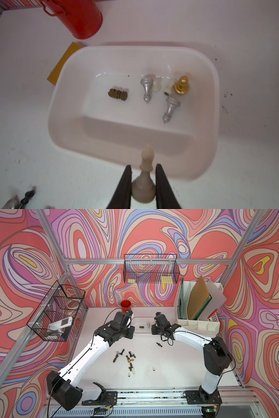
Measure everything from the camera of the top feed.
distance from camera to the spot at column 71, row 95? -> I'd estimate 23.9 centimetres.
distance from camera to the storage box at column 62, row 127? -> I'd estimate 21.2 centimetres.
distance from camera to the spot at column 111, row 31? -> I'd estimate 29.6 centimetres.
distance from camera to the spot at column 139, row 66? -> I'd estimate 22.8 centimetres.
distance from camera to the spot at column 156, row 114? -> I'd estimate 21.7 centimetres.
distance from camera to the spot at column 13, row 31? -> I'd estimate 39.7 centimetres.
